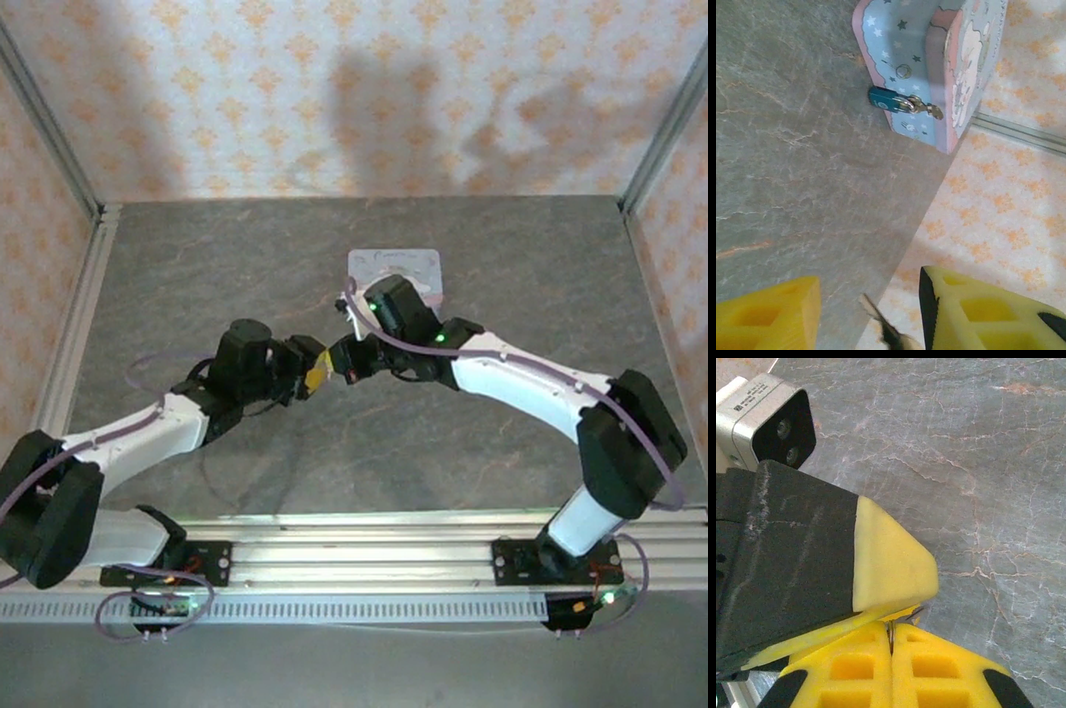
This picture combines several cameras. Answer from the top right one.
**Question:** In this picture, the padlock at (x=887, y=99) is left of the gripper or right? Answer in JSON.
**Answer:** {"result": "right"}

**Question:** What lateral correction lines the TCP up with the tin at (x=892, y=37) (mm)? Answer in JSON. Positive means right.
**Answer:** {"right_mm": 15}

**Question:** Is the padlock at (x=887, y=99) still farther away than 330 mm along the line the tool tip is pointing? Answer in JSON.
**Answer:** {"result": false}

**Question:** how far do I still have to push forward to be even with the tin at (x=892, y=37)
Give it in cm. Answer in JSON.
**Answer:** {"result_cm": 15.2}

